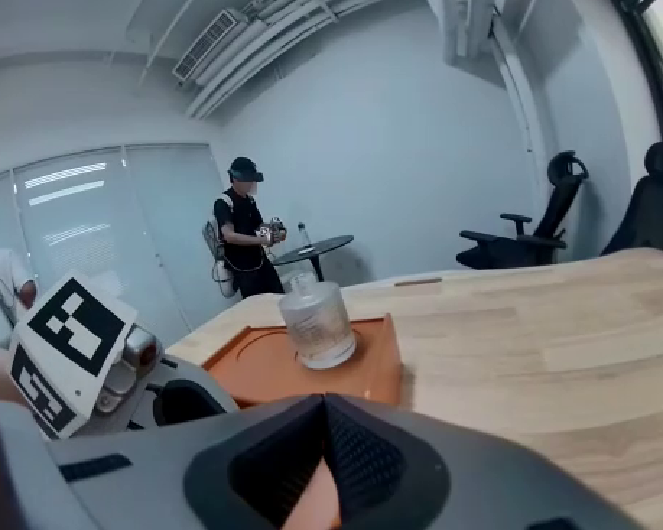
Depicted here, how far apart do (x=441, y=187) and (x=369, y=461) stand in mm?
2096

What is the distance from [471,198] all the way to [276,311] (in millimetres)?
1879

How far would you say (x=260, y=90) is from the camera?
215.0 centimetres

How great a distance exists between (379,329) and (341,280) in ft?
7.523

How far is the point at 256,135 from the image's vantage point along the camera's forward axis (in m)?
2.348

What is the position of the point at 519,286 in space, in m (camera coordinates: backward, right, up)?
(-0.356, 0.371, -0.035)

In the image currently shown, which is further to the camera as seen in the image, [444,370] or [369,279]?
[369,279]

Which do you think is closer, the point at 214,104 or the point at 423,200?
the point at 423,200

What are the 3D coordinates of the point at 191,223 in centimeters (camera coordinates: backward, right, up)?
(-213.7, -152.8, 48.7)

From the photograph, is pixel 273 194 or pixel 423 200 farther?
pixel 273 194

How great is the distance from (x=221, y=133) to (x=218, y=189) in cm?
83.5

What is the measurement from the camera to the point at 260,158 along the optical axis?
2.427 meters

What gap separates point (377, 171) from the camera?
6.462 feet

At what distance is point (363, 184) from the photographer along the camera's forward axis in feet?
6.785

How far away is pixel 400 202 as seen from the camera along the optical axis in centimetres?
197.5

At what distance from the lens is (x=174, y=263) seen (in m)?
1.932

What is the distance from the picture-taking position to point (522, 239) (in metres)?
0.898
